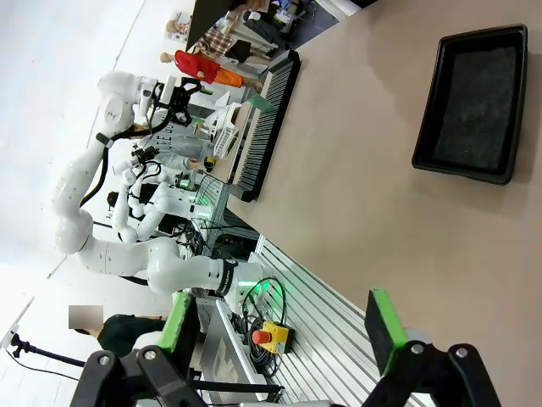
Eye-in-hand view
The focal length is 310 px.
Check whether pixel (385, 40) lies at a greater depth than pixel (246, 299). No.
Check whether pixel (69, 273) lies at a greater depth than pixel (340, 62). Yes.
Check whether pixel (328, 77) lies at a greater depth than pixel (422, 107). Yes.
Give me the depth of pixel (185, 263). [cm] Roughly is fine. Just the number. 95
